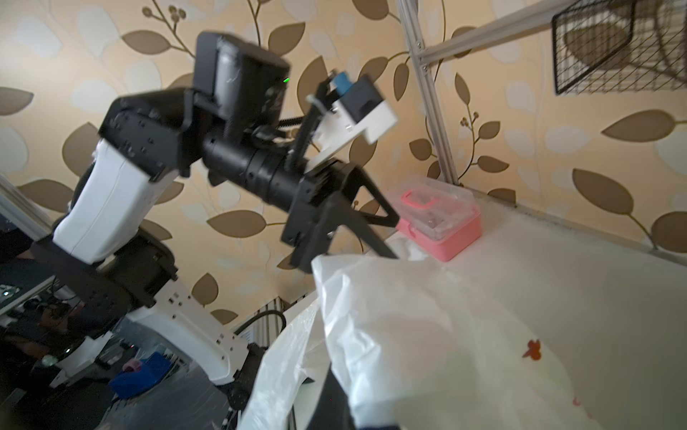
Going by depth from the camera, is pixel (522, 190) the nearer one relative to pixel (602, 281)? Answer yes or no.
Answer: No.
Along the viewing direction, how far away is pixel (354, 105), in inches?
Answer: 8.3
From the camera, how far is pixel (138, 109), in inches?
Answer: 8.5
